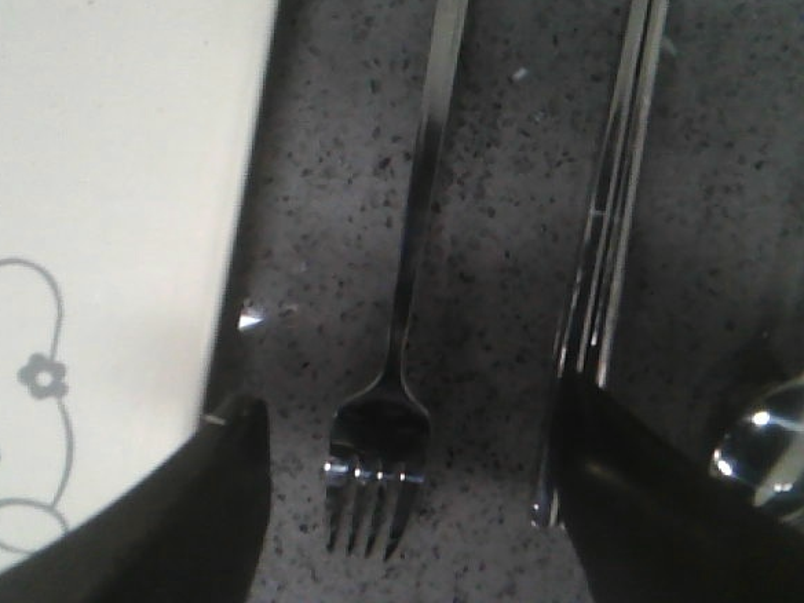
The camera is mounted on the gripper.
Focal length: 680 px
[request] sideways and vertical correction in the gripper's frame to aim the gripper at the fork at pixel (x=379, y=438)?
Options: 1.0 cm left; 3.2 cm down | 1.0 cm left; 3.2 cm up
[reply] 1.0 cm left; 3.2 cm down
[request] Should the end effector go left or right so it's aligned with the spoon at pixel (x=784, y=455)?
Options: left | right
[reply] right
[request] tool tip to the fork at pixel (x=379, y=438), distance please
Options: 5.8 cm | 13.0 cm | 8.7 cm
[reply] 5.8 cm
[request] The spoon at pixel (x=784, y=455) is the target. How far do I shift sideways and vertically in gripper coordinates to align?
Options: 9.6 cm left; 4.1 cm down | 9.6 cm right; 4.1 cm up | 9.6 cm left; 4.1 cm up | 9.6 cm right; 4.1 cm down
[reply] 9.6 cm right; 4.1 cm down
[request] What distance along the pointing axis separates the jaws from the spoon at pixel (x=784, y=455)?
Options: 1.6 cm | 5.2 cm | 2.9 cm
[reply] 5.2 cm
